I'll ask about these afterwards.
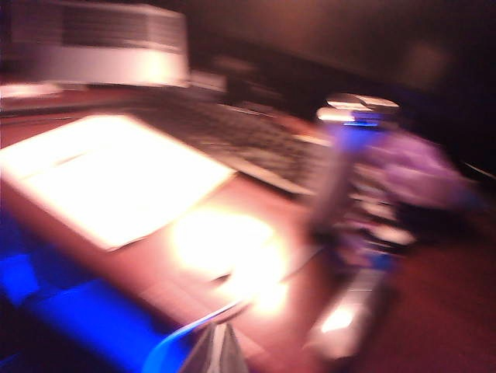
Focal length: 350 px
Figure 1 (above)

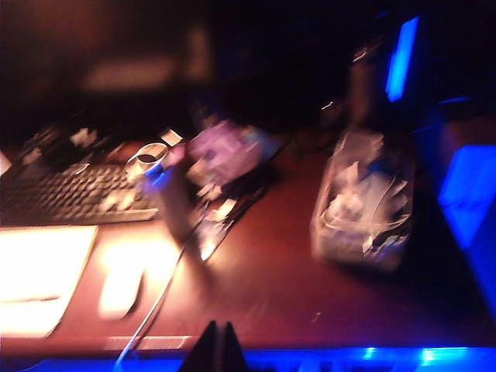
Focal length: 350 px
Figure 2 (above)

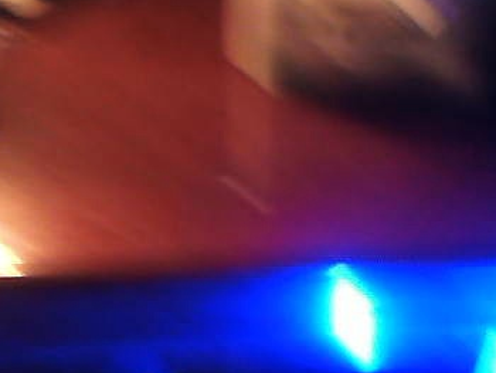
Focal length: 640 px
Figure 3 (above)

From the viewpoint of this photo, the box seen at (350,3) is 380 millimeters away.
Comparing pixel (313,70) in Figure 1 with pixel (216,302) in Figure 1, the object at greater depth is pixel (313,70) in Figure 1.
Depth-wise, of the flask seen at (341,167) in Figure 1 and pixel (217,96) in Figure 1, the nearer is the flask seen at (341,167) in Figure 1.
